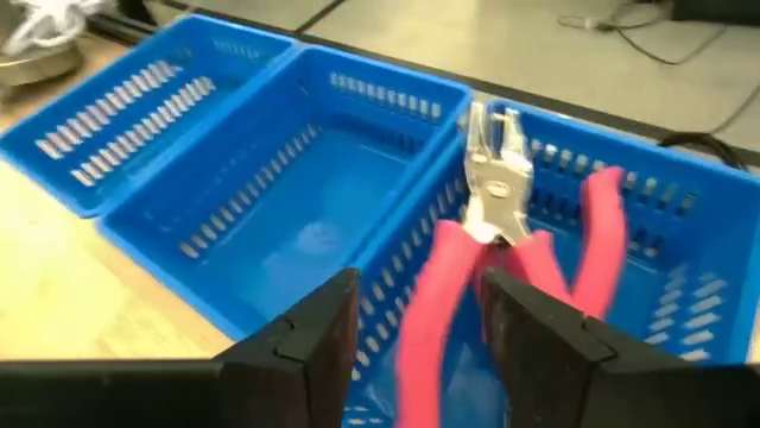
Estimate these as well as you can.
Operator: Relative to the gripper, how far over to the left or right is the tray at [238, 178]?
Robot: My estimate is 92 millimeters left.
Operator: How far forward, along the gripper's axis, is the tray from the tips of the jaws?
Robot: Around 115 millimeters to go.
